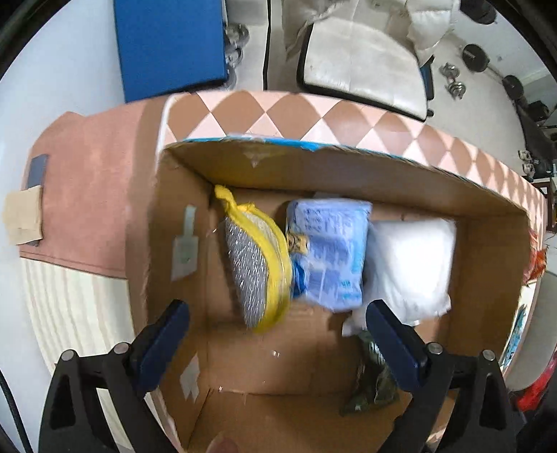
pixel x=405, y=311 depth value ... 17 centimetres
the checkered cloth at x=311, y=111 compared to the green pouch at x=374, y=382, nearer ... The green pouch
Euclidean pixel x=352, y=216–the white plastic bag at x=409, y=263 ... 7 centimetres
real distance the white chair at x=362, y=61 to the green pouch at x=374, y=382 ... 79 centimetres
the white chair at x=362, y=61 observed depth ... 52 centimetres
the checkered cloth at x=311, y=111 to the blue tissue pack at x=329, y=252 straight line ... 16 centimetres
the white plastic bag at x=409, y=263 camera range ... 17 centimetres
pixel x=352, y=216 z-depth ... 17 centimetres
